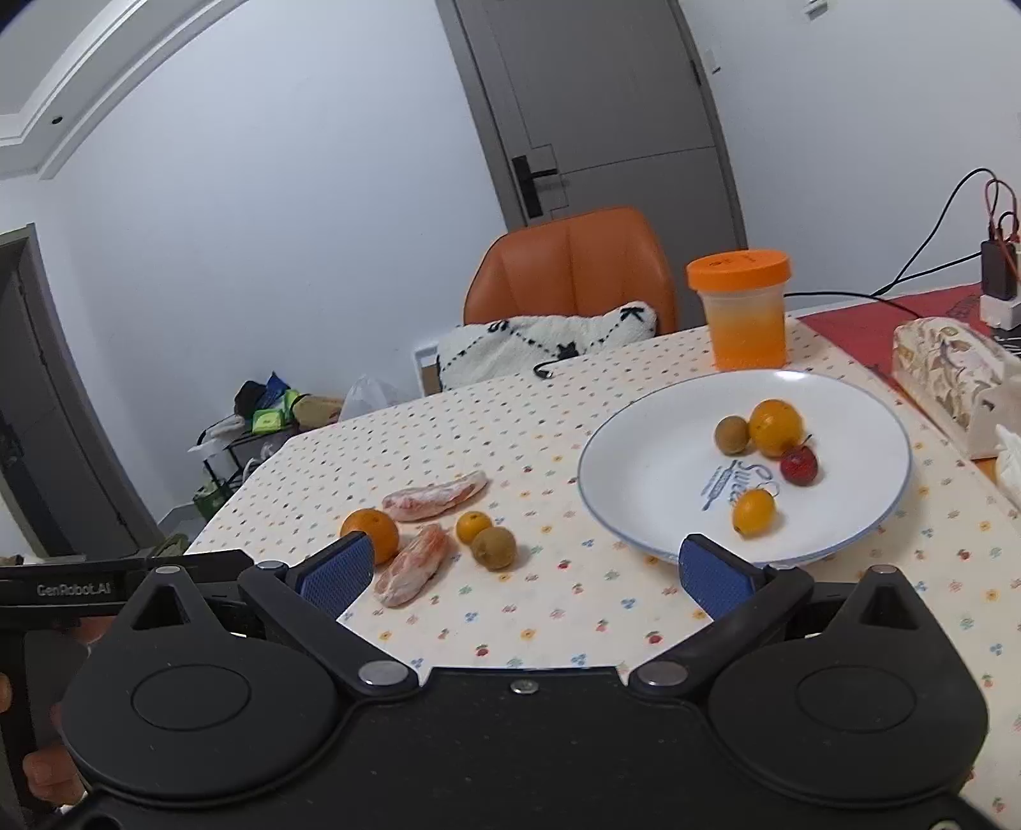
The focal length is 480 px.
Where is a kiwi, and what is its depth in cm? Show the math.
Location: (732, 435)
Opposite edges: (730, 415), (733, 456)
Apparent size = √((733 - 730)² + (456 - 415)²) = 41 px
Actual size ≈ 2.7 cm
Distance from the camera = focal length × actual size / apparent size = 480 × 2.7 / 41 = 31.6 cm
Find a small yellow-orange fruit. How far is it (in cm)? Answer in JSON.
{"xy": [753, 511], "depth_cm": 23.3}
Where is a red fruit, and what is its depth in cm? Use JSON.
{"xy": [799, 465], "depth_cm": 25.1}
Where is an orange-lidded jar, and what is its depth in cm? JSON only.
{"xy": [745, 307], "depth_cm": 38.5}
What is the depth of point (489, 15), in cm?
126.6
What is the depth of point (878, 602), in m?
0.068
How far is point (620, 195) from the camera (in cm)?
156.7
